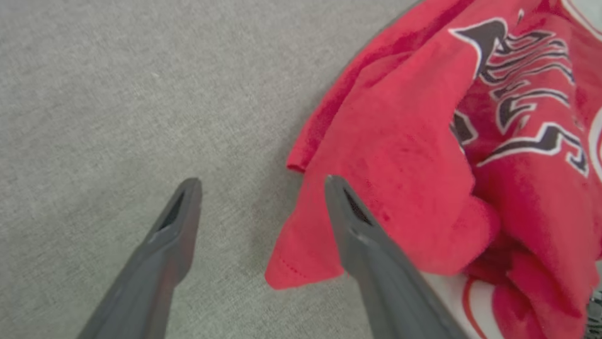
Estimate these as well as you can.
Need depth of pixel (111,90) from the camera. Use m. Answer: About 0.171 metres.
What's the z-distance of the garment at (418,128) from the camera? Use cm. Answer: 14.2 centimetres.
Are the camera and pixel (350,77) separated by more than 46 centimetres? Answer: no
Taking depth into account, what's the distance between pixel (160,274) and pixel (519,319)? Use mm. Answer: The distance is about 157 millimetres.
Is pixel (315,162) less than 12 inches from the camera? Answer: yes
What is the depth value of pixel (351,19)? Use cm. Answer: 22.2 centimetres or so.
